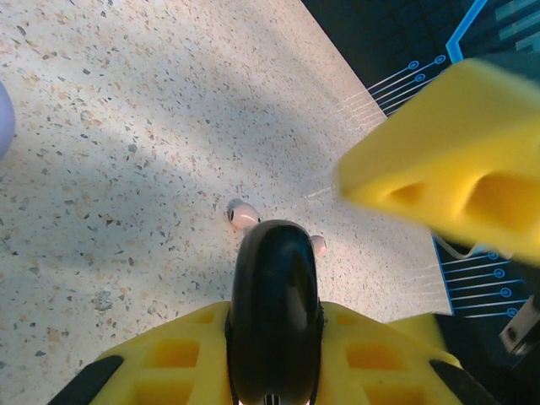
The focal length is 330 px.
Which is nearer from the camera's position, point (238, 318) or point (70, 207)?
point (238, 318)

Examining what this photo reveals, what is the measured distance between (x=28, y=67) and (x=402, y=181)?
14.7cm

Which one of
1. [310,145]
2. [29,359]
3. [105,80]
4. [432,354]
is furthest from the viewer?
[310,145]

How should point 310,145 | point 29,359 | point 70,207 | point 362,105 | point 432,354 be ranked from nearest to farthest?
point 432,354
point 29,359
point 70,207
point 310,145
point 362,105

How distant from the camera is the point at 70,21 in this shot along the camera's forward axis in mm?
150

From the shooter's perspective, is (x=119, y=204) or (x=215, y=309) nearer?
(x=215, y=309)

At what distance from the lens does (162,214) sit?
0.158 meters

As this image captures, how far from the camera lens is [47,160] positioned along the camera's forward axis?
124 mm

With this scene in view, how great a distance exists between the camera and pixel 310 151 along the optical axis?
0.318m

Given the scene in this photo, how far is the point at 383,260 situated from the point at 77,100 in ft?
1.146

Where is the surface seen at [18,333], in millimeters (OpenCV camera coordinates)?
(-78, 41, 101)

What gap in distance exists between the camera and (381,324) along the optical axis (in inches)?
2.96

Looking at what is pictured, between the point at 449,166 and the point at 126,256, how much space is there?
0.412 ft

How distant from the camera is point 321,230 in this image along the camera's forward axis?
0.935 feet

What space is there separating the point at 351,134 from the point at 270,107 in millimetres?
195

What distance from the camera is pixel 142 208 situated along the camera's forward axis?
0.493 feet

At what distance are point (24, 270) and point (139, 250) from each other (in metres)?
0.043

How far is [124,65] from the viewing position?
167mm

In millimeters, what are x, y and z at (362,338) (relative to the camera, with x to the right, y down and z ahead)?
(20, 29, 69)

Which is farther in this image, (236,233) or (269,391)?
(236,233)

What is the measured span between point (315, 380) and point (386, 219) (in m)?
0.408

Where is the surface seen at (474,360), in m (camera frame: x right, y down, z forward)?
(0.078, 0.060, 0.123)

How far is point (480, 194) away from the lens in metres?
0.061
